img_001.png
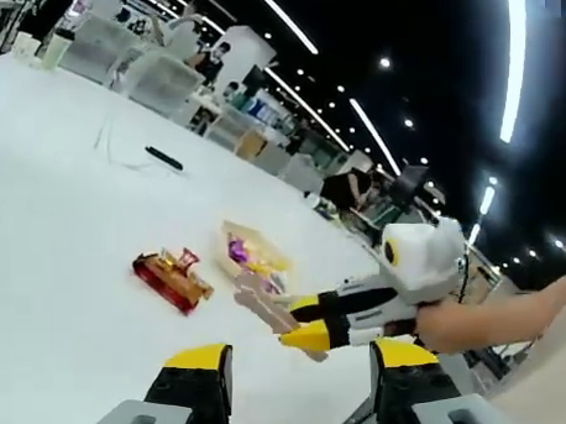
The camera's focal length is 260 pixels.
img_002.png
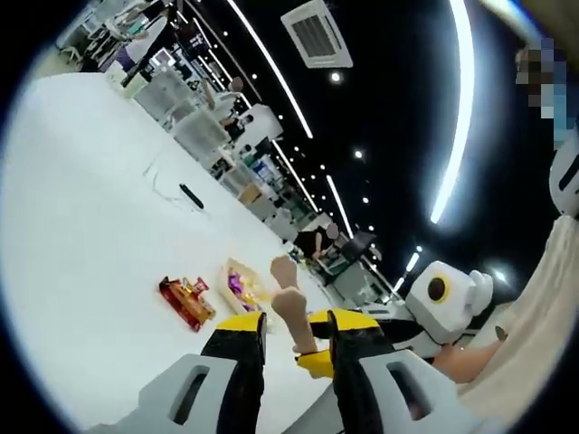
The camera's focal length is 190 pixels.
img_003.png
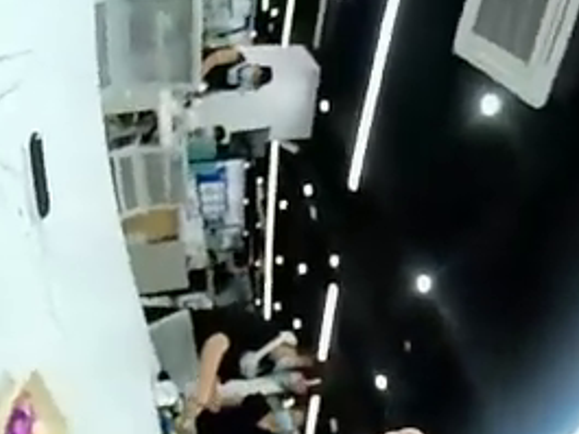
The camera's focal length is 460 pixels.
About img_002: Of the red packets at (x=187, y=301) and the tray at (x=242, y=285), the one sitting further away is the tray.
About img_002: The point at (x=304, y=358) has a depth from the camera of 4 in.
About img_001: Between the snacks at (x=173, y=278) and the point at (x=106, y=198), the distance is 8 in.
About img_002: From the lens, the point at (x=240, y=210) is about 44 in away.
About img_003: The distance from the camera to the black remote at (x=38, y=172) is 22 in.
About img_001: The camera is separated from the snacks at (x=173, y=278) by 11 in.
